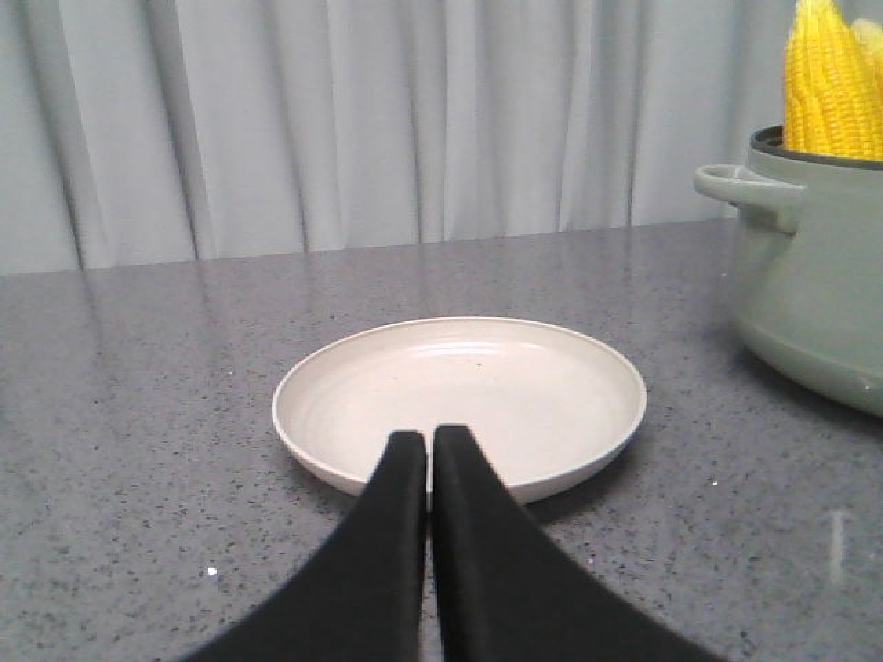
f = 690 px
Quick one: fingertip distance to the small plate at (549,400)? 28.1 centimetres.
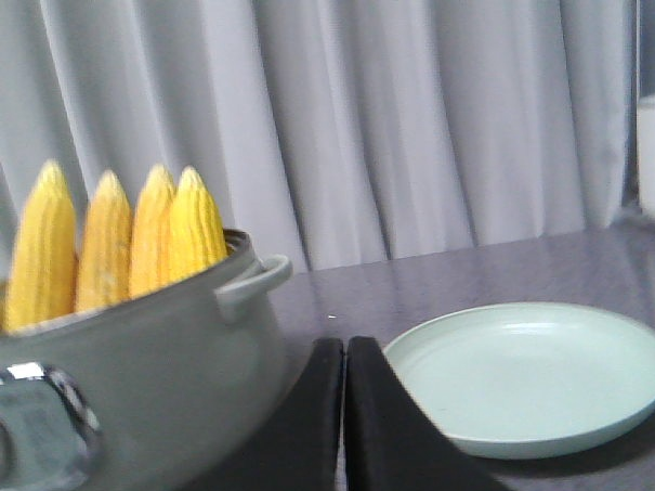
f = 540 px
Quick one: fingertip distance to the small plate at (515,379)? 30.7 centimetres.
